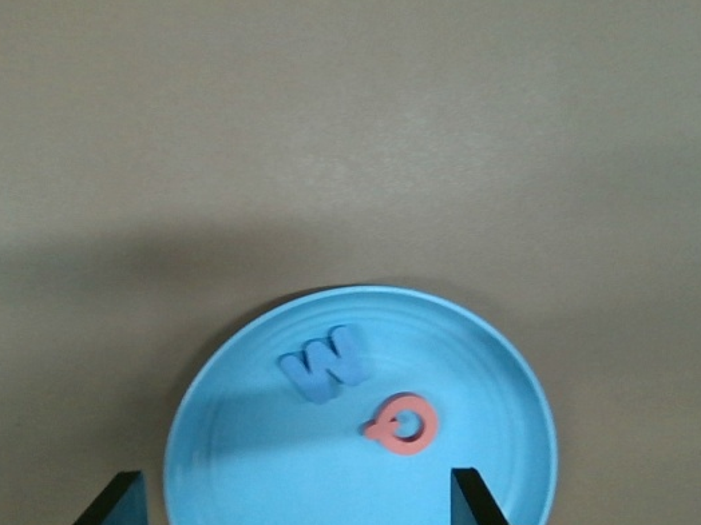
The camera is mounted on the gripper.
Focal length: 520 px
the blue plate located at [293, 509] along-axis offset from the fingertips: 0.107 metres.
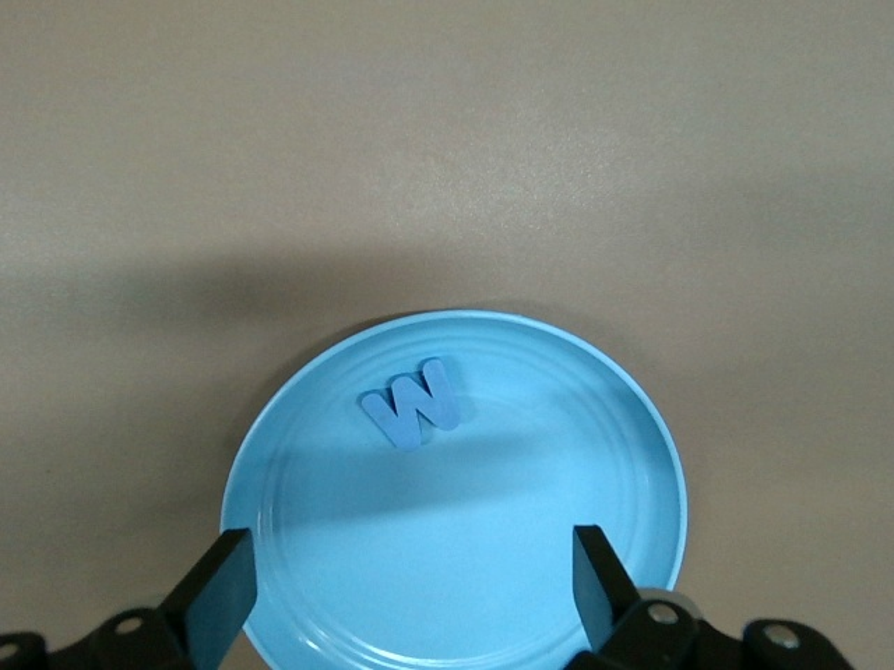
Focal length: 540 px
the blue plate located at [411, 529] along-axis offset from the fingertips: 0.078 metres.
